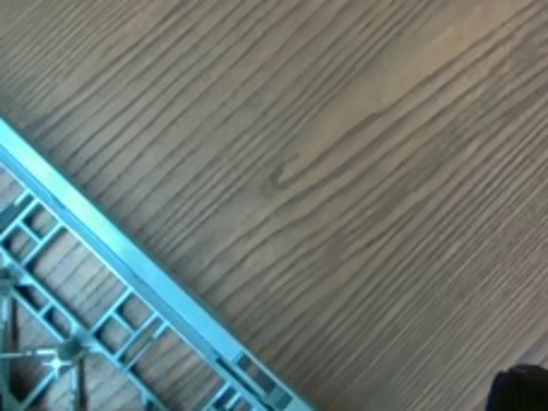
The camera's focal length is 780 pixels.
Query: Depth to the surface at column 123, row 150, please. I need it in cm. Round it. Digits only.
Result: 45
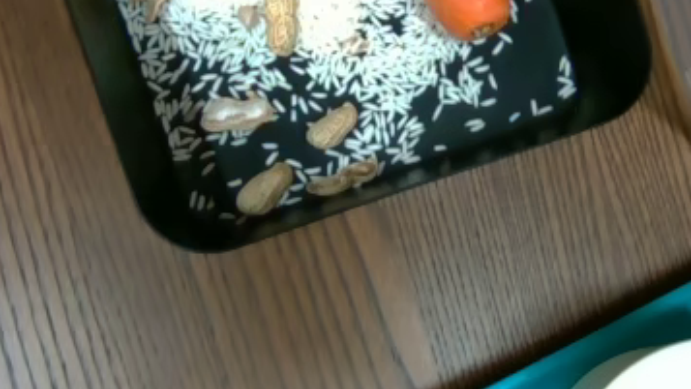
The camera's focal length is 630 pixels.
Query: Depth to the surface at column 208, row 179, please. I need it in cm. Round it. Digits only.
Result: 25
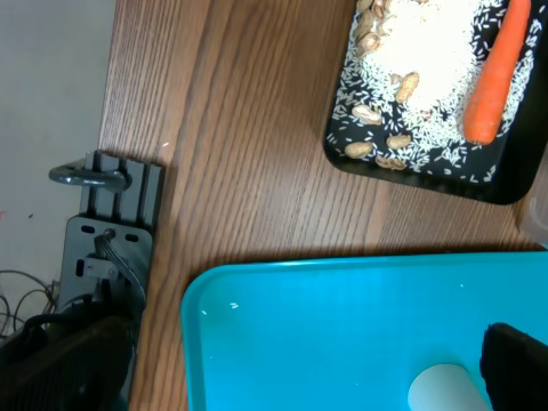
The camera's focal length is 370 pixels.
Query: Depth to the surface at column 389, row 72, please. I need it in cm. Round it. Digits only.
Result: 31
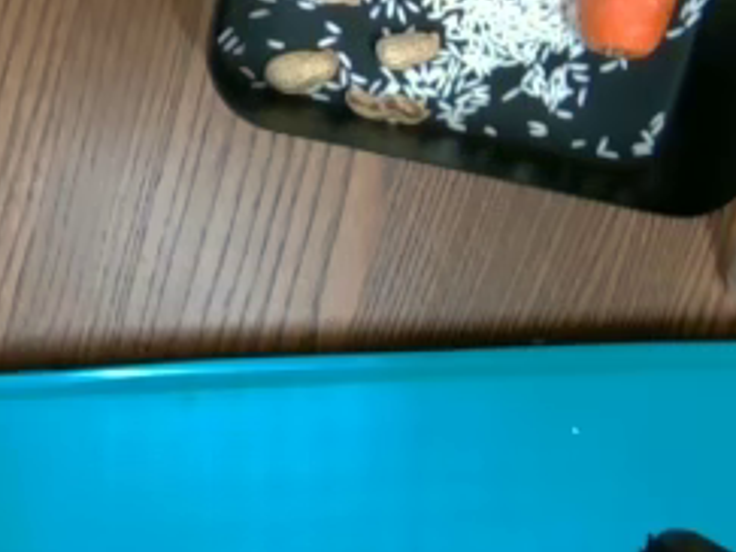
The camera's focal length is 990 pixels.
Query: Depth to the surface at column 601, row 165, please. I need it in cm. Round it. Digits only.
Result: 38
